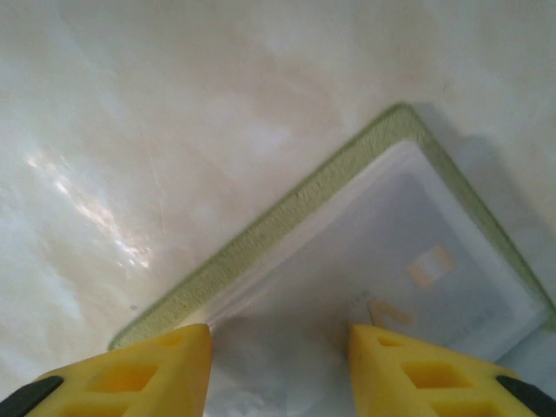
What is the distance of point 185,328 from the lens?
85 mm

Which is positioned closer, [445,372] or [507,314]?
[445,372]

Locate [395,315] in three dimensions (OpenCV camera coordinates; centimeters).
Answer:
(3.4, 3.0, 9.8)

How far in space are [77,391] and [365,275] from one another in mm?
71

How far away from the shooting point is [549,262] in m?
0.098

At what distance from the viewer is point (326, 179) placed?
3.61 inches

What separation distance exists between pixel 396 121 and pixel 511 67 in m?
0.033

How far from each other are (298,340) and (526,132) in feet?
0.281

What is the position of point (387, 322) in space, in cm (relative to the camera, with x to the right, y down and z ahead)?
(3.1, 3.2, 9.8)

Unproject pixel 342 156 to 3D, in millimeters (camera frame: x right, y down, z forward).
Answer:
(17, -15, 91)

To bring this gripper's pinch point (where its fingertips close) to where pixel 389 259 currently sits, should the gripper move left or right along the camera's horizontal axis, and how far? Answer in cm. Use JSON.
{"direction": "right", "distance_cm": 3.0}

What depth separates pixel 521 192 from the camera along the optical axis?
3.72 inches

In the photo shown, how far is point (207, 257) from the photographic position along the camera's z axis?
94 mm

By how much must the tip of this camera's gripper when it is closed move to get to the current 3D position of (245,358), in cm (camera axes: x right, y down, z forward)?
(-1.0, 0.7, 0.6)

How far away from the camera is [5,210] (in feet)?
0.293

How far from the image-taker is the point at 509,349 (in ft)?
0.330

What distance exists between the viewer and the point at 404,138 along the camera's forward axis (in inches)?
3.57

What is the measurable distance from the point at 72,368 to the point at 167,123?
0.193 ft

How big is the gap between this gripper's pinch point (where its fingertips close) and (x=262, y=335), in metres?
0.007

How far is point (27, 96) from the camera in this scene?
85 millimetres

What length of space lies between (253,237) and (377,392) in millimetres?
47

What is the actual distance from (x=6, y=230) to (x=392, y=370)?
3.98 inches

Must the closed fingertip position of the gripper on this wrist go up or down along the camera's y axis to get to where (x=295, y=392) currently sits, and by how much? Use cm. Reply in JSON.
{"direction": "down", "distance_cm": 1.8}

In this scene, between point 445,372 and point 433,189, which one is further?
point 433,189

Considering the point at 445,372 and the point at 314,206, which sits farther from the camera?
the point at 314,206
